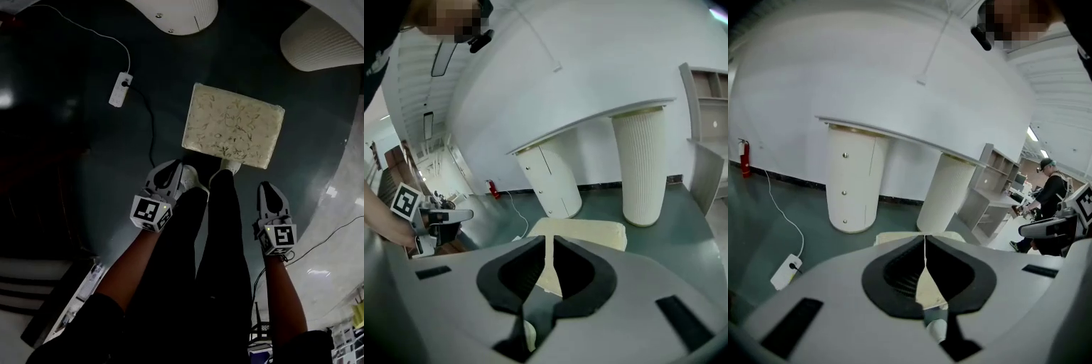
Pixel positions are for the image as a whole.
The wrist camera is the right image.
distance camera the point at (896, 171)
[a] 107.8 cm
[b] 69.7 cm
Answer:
a
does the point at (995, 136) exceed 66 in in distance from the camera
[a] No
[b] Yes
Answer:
a
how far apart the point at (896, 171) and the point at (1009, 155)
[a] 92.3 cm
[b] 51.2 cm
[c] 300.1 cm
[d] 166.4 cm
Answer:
d
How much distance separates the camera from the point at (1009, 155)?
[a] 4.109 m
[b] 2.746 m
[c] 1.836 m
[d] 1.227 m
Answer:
d
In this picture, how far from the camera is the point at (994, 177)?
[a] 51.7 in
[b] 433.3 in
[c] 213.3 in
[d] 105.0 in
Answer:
a
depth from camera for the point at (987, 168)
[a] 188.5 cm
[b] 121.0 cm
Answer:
b
